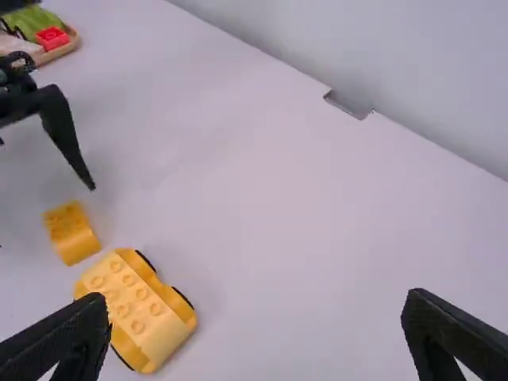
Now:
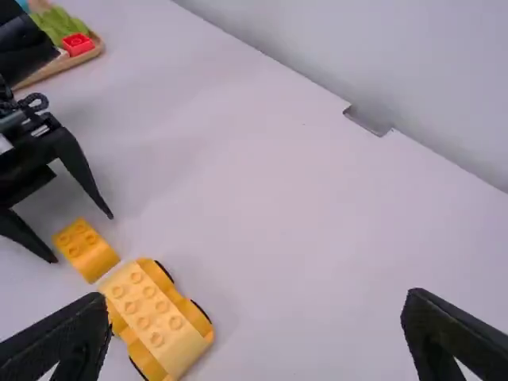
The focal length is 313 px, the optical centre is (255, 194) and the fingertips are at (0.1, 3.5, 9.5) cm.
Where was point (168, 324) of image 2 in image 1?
[149, 311]
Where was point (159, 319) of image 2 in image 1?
[139, 306]
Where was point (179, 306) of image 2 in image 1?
[160, 294]
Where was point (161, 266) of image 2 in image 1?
[142, 255]
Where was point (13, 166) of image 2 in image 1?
out of view
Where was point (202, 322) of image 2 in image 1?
[183, 309]
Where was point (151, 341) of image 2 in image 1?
[131, 328]
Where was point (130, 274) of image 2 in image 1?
[110, 263]
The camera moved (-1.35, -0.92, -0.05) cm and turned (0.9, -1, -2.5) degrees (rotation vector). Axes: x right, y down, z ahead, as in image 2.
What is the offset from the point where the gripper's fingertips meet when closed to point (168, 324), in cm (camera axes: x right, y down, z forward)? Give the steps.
Same point in image 1: (149, 311)
Lens distortion: small
With the camera's turn undone = (149, 311) rotated by (-0.9, 1, 2.5) degrees = (149, 311)
Disparity in x = 149 - 168 = -19 px
Pixels from centre = 149 - 255 = -106 px
Depth = (focal length · move right - pixels from centre · move ahead) / disparity = (313 · (-1.35) - (-106) · (-0.05)) / (-19) = (-422.55 - 5.3) / (-19) = -427.85 / (-19) = 22.5 cm
Right of the camera ≈ -6.3 cm
Down from the camera ≈ 9.5 cm
From the fingertips = (right, down, depth) - fingertips = (-6.3, 9.5, 22.5) - (0.1, 3.5, 9.5) = (-6.4, 6.0, 13.0) cm
Would closing now pinch that exact spot? no
